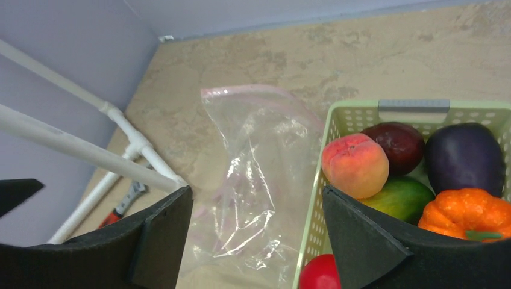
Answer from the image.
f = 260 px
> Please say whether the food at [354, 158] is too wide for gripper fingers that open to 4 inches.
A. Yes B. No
B. No
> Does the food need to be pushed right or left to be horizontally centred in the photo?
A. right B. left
B. left
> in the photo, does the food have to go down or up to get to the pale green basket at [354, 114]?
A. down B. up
B. up
